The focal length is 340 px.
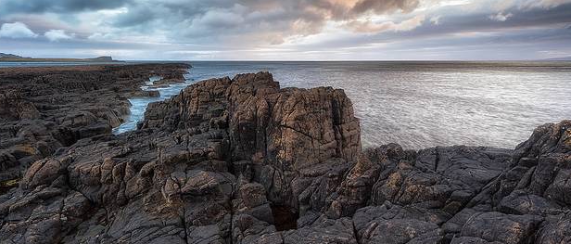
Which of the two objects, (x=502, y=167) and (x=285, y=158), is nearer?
(x=502, y=167)

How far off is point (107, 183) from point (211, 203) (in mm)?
8817

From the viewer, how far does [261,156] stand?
31.1 metres

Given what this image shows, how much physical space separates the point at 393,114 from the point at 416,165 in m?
46.5

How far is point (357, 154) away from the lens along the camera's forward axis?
32.7m

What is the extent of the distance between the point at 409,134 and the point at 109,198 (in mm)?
42625

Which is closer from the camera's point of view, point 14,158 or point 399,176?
point 399,176

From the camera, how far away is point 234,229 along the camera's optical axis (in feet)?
69.0

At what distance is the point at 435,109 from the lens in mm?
75342

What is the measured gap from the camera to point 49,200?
2386cm

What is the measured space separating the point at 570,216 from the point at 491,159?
1248cm

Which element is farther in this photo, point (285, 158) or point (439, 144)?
point (439, 144)

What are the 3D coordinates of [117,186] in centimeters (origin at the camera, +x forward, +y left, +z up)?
(2525, 1287, -489)

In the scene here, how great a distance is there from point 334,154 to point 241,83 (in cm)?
2103

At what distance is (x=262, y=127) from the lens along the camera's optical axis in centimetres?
3131

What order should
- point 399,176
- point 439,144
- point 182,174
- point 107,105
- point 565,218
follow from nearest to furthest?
1. point 565,218
2. point 399,176
3. point 182,174
4. point 439,144
5. point 107,105

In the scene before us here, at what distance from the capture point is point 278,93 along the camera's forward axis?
33.5 metres

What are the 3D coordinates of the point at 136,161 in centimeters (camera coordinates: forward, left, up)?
(2670, 1200, -321)

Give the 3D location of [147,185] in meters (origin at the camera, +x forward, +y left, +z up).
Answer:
(25.01, 10.40, -4.76)

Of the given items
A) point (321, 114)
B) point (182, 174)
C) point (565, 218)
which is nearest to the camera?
point (565, 218)

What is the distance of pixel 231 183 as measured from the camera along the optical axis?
25.5 metres

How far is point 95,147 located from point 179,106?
15.8 metres

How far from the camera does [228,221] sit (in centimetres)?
2235
